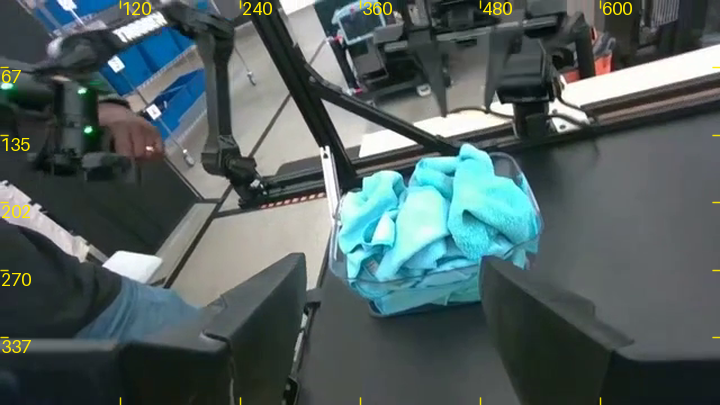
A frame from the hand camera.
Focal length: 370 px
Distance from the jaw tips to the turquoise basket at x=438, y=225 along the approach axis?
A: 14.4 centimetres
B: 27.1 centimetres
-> B: 27.1 centimetres
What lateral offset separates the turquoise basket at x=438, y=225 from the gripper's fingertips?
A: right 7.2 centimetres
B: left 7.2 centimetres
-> A: right 7.2 centimetres
